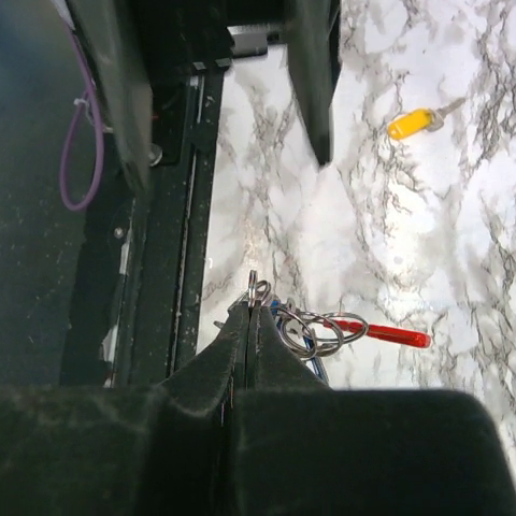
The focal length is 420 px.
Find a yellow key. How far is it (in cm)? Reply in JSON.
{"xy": [419, 118], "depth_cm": 45.4}
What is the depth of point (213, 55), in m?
0.184
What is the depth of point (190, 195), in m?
0.490
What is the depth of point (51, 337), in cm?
47.0
